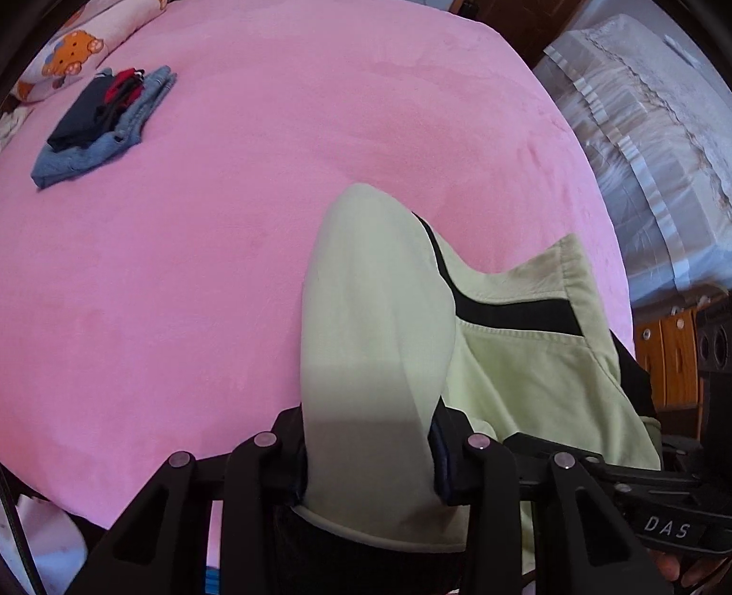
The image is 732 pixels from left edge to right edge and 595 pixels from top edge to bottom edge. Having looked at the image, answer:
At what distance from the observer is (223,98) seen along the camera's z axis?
41.5cm

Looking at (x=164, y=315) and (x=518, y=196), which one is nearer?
(x=164, y=315)

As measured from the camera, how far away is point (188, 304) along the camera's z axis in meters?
0.30

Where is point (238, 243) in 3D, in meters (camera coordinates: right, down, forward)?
(-0.160, -0.069, 0.340)

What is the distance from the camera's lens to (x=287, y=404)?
30.3cm

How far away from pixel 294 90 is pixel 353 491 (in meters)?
0.60

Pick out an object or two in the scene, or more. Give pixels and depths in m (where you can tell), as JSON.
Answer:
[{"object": "pale green garment", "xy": [379, 322]}, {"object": "white lace cover", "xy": [654, 154]}, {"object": "wooden cabinet", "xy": [673, 331]}, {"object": "pink bed", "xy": [226, 273], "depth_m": 0.326}, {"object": "bear-print pillow", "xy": [79, 50]}]

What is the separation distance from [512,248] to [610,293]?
0.968 ft

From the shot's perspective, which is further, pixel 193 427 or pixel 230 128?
pixel 230 128

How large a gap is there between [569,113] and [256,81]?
140.4 centimetres

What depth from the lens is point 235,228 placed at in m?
0.34

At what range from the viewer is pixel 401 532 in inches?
2.97

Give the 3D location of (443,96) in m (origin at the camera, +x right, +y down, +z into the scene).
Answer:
(0.170, -0.450, 0.527)

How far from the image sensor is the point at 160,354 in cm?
28.1

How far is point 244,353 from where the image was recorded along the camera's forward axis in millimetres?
307

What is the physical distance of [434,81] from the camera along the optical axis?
0.55m

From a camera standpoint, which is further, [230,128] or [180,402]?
[230,128]

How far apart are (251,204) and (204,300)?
140 mm
